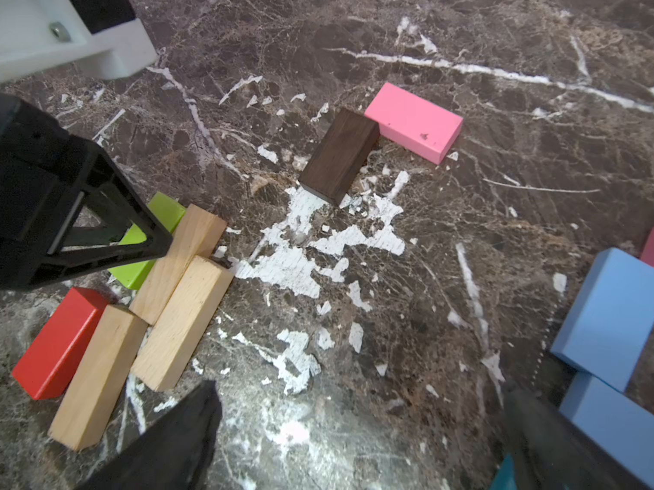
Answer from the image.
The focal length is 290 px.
Input: Width of the dark brown wooden block at (x=352, y=135) please.
Output: Around 0.032 m across.
Input: Width of the red block at (x=45, y=370) please.
Output: Around 0.033 m across.
Input: The red block at (x=45, y=370) is how far from the camera?
Output: The camera is 0.186 m from the red block at (x=45, y=370).
Input: Please tell me how long the pink wooden block at (x=416, y=122) is.
Output: around 0.062 m
